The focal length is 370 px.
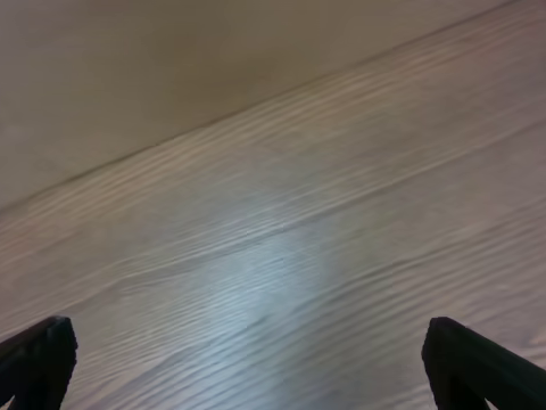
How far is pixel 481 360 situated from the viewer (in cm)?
7.6

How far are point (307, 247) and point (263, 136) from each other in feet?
0.507

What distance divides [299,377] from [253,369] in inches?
2.00

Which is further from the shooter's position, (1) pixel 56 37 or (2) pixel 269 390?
(2) pixel 269 390

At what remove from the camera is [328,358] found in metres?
0.404

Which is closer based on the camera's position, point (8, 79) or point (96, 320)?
point (8, 79)

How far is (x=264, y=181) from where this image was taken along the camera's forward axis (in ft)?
1.515

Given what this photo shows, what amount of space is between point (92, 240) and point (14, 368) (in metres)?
0.421

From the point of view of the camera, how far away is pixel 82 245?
1.471 feet

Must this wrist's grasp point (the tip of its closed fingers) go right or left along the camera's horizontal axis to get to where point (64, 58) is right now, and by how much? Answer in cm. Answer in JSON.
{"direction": "left", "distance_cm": 17.2}

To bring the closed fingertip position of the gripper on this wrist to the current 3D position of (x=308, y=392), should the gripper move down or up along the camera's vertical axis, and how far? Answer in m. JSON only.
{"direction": "down", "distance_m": 0.164}

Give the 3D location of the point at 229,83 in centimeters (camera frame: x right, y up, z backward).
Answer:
(-5.2, 14.2, -43.0)

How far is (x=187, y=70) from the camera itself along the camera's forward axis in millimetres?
380

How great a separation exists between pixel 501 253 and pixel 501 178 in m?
0.089

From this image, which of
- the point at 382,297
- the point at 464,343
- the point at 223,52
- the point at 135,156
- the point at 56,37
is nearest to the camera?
the point at 464,343

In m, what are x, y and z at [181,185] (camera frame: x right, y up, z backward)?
(-0.118, 0.025, -0.465)

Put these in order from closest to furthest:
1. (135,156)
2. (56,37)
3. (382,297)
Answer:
(56,37), (382,297), (135,156)

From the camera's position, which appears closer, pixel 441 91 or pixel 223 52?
pixel 223 52

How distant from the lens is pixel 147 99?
15.58 inches

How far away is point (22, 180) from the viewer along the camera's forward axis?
1.406ft

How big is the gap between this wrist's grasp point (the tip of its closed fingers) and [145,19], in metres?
0.301

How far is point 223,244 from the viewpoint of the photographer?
0.442 metres

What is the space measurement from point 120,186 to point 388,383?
39.0 cm

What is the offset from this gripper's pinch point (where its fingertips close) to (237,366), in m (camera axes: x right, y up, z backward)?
(-0.032, -0.143, -0.310)

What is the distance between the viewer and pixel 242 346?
0.410 m

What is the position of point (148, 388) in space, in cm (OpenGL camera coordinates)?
(-13.9, -20.5, -40.0)

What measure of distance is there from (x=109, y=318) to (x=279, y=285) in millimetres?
205
